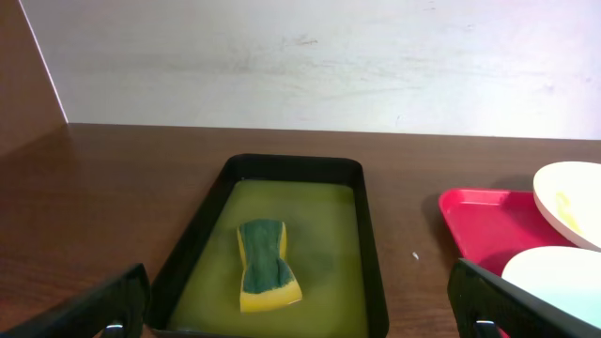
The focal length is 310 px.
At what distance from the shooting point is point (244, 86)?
0.596m

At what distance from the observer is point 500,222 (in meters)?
0.379

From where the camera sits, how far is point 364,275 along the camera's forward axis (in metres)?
0.300

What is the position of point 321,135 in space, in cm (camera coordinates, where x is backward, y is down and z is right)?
(-60.9, -6.9, 4.1)

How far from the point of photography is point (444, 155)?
54.0 cm

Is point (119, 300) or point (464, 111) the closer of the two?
point (119, 300)

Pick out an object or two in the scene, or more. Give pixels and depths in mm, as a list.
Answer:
- cream plate [572,192]: 403 mm
- green-and-yellow sponge [268,266]: 283 mm
- bench [114,178]: 466 mm
- dark tray [368,253]: 304 mm
- pale plate [554,273]: 304 mm
- red tray [484,225]: 374 mm

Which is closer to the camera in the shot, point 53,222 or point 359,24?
point 53,222

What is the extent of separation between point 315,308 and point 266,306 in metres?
0.045

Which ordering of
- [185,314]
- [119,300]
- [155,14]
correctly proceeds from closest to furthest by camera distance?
1. [119,300]
2. [185,314]
3. [155,14]

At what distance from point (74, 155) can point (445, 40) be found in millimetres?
683

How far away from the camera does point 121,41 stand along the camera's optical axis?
0.569m

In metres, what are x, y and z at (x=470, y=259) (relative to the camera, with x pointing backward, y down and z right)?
(-0.326, 0.096, 0.183)

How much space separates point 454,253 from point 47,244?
460 mm

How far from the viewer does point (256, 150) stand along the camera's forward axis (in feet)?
1.807

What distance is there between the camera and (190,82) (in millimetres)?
598

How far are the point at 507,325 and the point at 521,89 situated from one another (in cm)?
63.8

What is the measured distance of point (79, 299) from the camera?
0.070 m
